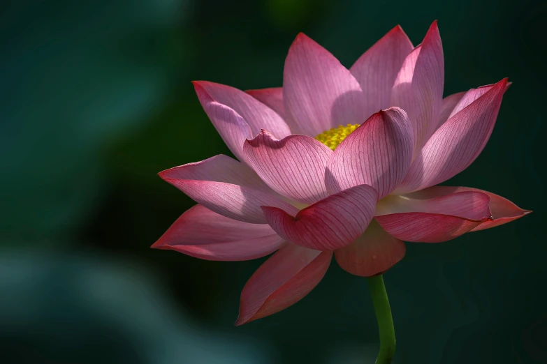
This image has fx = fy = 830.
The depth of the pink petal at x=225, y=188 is 16.4 inches.
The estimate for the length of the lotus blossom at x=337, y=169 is 8.0 inches.
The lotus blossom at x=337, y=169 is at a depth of 16.0 inches.
